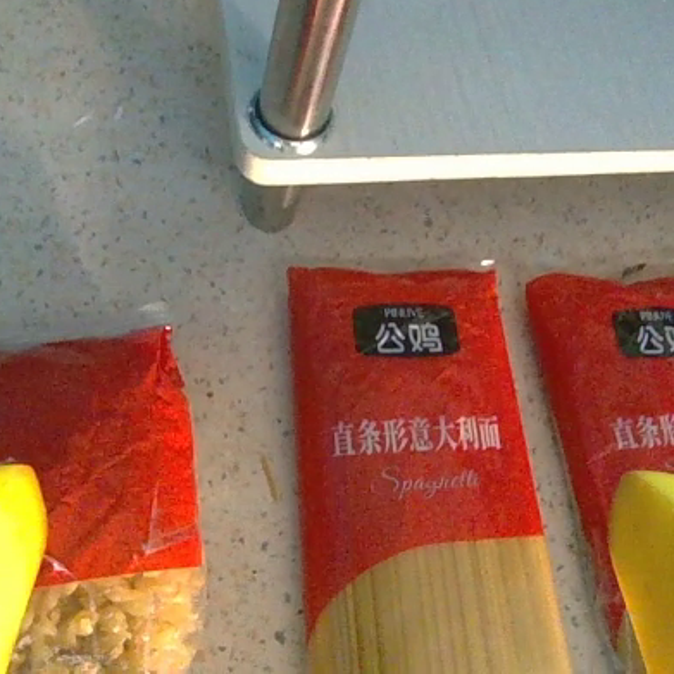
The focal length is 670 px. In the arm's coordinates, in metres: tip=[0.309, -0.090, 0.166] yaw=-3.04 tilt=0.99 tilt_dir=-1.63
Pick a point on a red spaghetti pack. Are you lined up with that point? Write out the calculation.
Red spaghetti pack: pixel (643, 388)
Where the gripper would land if lowered straight down: (223, 572)
Gap right in the picture ≈ 0.154 m
Gap up in the picture ≈ 0.066 m
Picture right, in the arm's axes = (cos(yaw), sin(yaw)) = (cos(-3.04), sin(-3.04)) = (-0.995, -0.101)
Picture up, in the arm's axes = (-sin(yaw), cos(yaw)) = (0.101, -0.995)
Move = gap right × picture right + gap up × picture up = 0.154 × (-0.995, -0.101) + 0.066 × (0.101, -0.995) = (-0.147, -0.081) m
Goal = tip + move = (0.309, -0.090) + (-0.147, -0.081) = (0.162, -0.171) m
Length of the move = √((-0.147)² + (-0.081)²) = 0.168 m
Lined up (within 0.02 m)? 0.168 ≥ 0.02, so no
